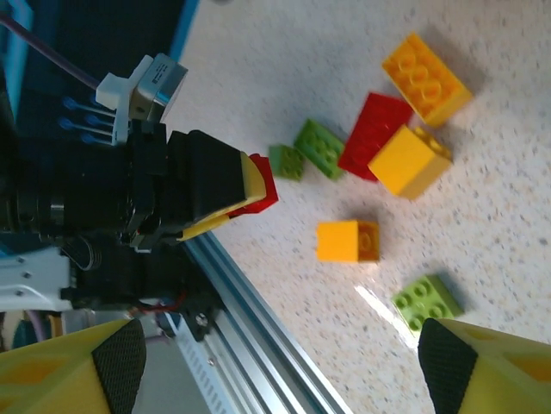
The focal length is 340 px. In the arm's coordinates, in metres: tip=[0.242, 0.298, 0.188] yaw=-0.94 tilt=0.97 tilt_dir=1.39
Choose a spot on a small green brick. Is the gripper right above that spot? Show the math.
Small green brick: at (286, 159)
Spot straight below the gripper: (477, 296)
Gap right in the picture ≈ -0.141 m
Gap up in the picture ≈ 0.122 m
Picture right, in the arm's axes = (cos(yaw), sin(yaw)) = (cos(-0.94), sin(-0.94)) = (0.590, -0.808)
Picture up, in the arm's axes = (-sin(yaw), cos(yaw)) = (0.808, 0.590)
Move = gap right × picture right + gap up × picture up = -0.141 × (0.590, -0.808) + 0.122 × (0.808, 0.590) = (0.015, 0.186) m
Target = tip + move = (0.242, 0.298) + (0.015, 0.186) = (0.257, 0.484) m
Length of the move = √(0.015² + 0.186²) = 0.187 m
Lined up (within 0.02 m)? 0.187 ≥ 0.02, so no
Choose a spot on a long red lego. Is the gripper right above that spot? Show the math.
Long red lego: at (383, 114)
Spot straight below the gripper: (477, 296)
Gap right in the picture ≈ -0.042 m
Gap up in the picture ≈ 0.134 m
Picture right, in the arm's axes = (cos(yaw), sin(yaw)) = (cos(-0.94), sin(-0.94)) = (0.590, -0.808)
Picture up, in the arm's axes = (-sin(yaw), cos(yaw)) = (0.808, 0.590)
Move = gap right × picture right + gap up × picture up = -0.042 × (0.590, -0.808) + 0.134 × (0.808, 0.590) = (0.083, 0.113) m
Target = tip + move = (0.242, 0.298) + (0.083, 0.113) = (0.325, 0.411) m
Length of the move = √(0.083² + 0.113²) = 0.140 m
Lined up (within 0.02 m)? 0.140 ≥ 0.02, so no
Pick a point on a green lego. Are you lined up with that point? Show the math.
Green lego: at (316, 141)
Spot straight below the gripper: (477, 296)
Gap right in the picture ≈ -0.116 m
Gap up in the picture ≈ 0.136 m
Picture right, in the arm's axes = (cos(yaw), sin(yaw)) = (cos(-0.94), sin(-0.94)) = (0.590, -0.808)
Picture up, in the arm's axes = (-sin(yaw), cos(yaw)) = (0.808, 0.590)
Move = gap right × picture right + gap up × picture up = -0.116 × (0.590, -0.808) + 0.136 × (0.808, 0.590) = (0.041, 0.174) m
Target = tip + move = (0.242, 0.298) + (0.041, 0.174) = (0.283, 0.472) m
Length of the move = √(0.041² + 0.174²) = 0.179 m
Lined up (within 0.02 m)? 0.179 ≥ 0.02, so no
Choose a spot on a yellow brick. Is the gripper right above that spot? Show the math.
Yellow brick: at (411, 159)
Spot straight below the gripper: (477, 296)
Gap right in the picture ≈ -0.021 m
Gap up in the picture ≈ 0.091 m
Picture right, in the arm's axes = (cos(yaw), sin(yaw)) = (cos(-0.94), sin(-0.94)) = (0.590, -0.808)
Picture up, in the arm's axes = (-sin(yaw), cos(yaw)) = (0.808, 0.590)
Move = gap right × picture right + gap up × picture up = -0.021 × (0.590, -0.808) + 0.091 × (0.808, 0.590) = (0.061, 0.071) m
Target = tip + move = (0.242, 0.298) + (0.061, 0.071) = (0.303, 0.369) m
Length of the move = √(0.061² + 0.071²) = 0.094 m
Lined up (within 0.02 m)? 0.094 ≥ 0.02, so no
